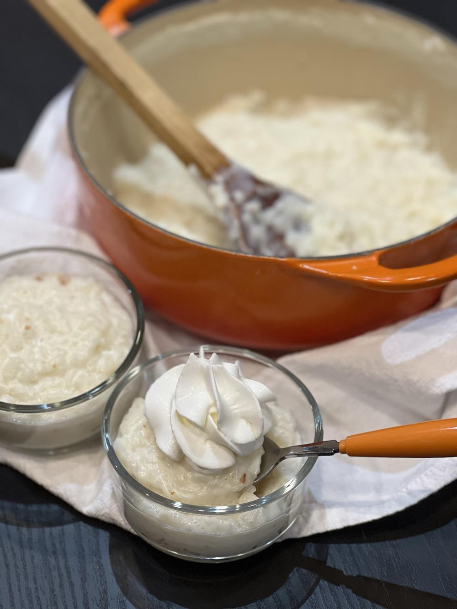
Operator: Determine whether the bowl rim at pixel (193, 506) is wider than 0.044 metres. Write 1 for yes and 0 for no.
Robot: 1
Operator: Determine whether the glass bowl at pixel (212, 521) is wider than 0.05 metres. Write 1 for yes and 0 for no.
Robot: 1
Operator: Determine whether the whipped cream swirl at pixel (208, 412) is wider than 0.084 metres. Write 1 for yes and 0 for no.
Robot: 0
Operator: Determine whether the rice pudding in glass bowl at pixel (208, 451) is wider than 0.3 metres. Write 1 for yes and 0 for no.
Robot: 0
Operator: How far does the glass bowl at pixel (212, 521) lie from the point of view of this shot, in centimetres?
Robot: 46.1 centimetres.
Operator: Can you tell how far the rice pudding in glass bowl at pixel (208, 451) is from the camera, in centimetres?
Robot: 46.5 centimetres.
